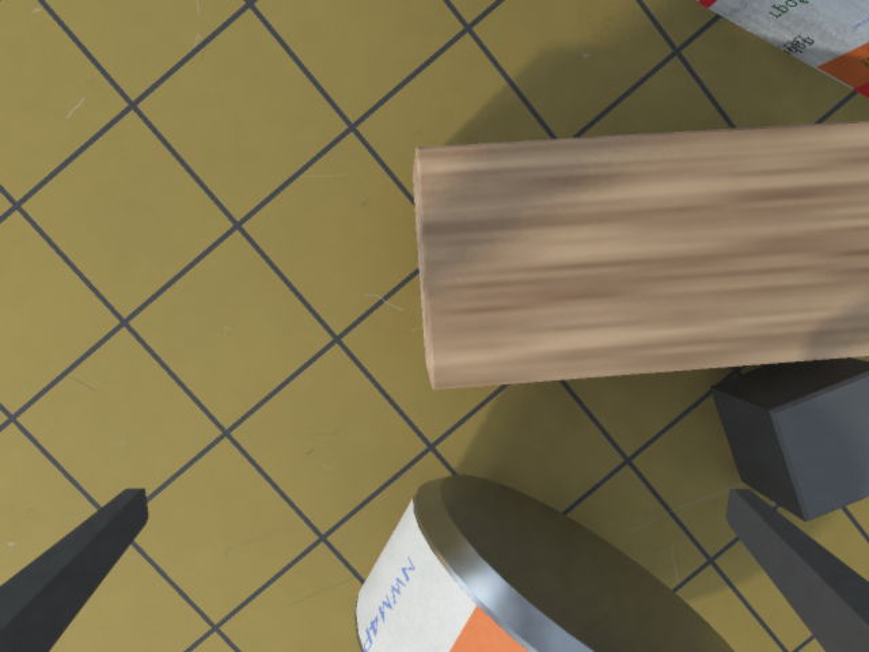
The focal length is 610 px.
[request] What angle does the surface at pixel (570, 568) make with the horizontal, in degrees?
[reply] 90°
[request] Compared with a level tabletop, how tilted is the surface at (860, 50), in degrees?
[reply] 90°
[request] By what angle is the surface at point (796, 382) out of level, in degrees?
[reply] 90°
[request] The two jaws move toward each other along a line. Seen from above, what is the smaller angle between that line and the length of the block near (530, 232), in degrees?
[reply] 4°
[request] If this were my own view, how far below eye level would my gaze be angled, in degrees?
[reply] 83°
